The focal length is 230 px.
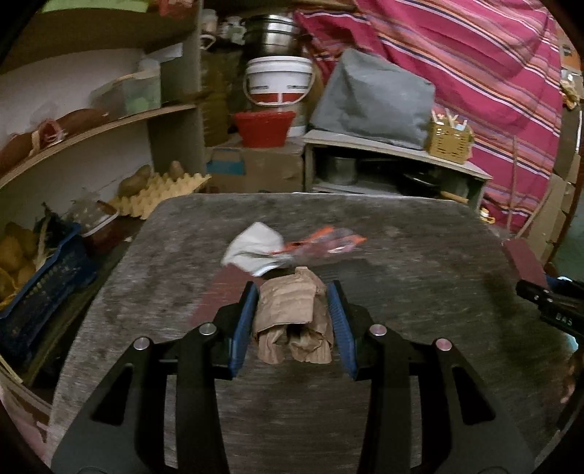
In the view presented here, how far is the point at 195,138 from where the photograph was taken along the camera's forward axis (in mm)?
670

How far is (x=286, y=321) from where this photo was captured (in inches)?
3.61

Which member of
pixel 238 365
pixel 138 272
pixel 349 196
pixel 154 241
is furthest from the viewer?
pixel 349 196

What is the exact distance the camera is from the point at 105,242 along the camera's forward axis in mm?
407

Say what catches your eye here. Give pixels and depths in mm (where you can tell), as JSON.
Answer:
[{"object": "grey felt table", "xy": [420, 255], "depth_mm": 303}, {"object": "crumpled brown paper wad", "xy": [292, 314], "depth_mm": 94}, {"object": "dark red sheet", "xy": [214, 297], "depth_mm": 207}, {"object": "white bucket", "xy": [279, 86], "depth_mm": 781}, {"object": "orange-edged clear wrapper", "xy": [321, 241]}, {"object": "egg tray", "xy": [161, 190], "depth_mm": 641}]

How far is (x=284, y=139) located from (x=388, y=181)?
0.489 m

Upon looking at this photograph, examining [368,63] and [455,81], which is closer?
[368,63]

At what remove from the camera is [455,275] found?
26.4 cm

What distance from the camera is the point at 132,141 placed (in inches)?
24.58

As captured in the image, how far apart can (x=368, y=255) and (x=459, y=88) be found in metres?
1.150

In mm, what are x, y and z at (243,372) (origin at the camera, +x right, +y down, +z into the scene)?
(-43, 125, 170)

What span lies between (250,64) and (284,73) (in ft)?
0.559

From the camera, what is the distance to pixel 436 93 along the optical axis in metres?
0.786

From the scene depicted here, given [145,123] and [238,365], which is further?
[145,123]

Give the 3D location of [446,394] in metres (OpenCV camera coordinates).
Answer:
(0.045, 0.048, 0.041)

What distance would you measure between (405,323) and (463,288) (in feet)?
0.400

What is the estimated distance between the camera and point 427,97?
616mm

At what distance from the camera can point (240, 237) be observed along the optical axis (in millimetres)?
304
